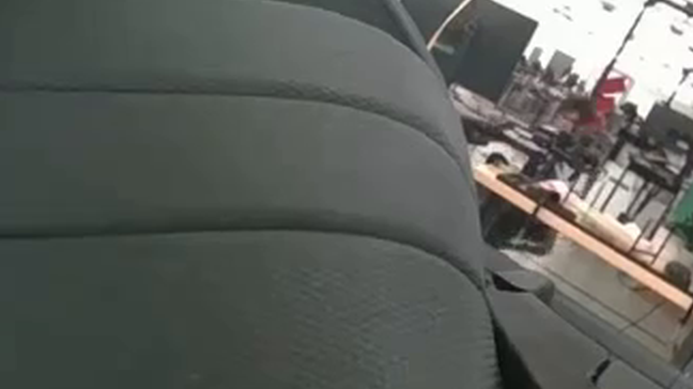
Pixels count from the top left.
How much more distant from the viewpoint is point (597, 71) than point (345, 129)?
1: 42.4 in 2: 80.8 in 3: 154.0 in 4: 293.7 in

3

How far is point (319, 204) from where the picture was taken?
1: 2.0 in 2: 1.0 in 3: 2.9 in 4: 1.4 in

3

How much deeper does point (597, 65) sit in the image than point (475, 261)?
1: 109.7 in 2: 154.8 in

2

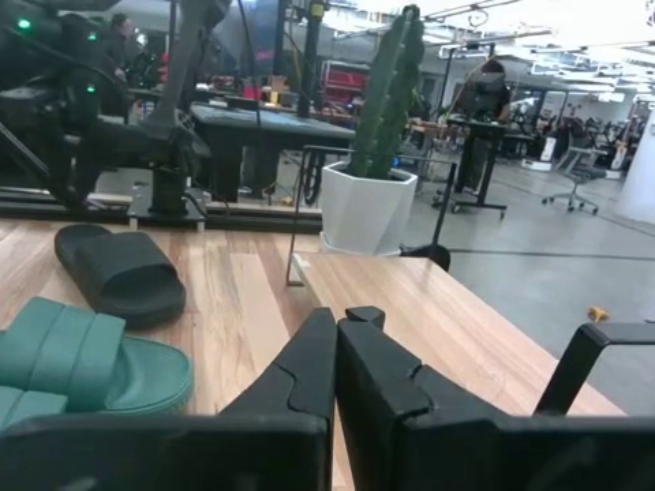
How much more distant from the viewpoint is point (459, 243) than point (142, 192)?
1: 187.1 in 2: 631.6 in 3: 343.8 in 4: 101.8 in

4

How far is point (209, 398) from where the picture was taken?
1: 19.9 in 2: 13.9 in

2

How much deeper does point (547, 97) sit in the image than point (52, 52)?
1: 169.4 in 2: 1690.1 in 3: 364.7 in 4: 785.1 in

1

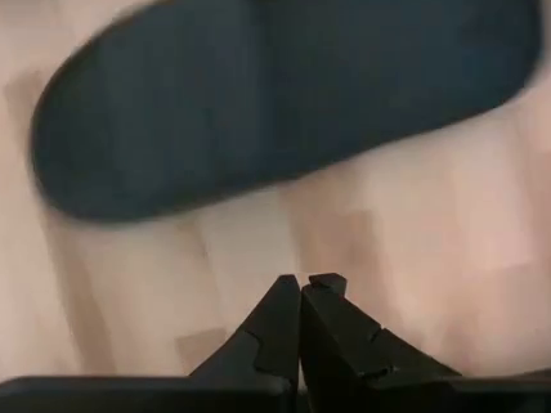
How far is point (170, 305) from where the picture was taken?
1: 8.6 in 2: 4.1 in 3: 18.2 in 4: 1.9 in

1

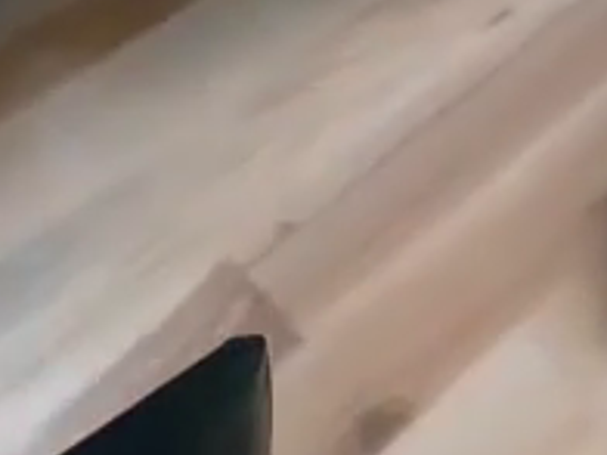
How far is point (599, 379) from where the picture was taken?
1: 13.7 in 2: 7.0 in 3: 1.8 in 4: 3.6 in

1

